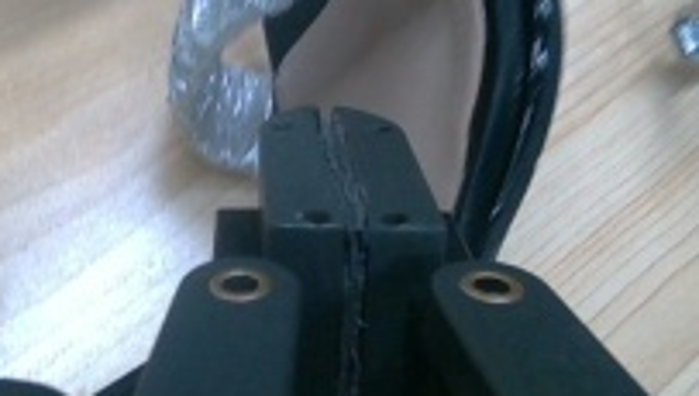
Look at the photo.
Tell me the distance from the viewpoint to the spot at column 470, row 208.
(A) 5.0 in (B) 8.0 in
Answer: A
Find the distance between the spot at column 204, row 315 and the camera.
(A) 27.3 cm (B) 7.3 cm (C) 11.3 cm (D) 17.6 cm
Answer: B
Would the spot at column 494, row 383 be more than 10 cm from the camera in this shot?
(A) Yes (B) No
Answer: B
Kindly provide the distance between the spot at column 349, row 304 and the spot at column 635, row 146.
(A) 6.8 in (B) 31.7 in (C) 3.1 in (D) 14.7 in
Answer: A
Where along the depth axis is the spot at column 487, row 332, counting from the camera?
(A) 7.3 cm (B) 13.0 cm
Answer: A
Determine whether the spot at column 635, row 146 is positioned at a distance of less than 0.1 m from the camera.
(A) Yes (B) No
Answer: B
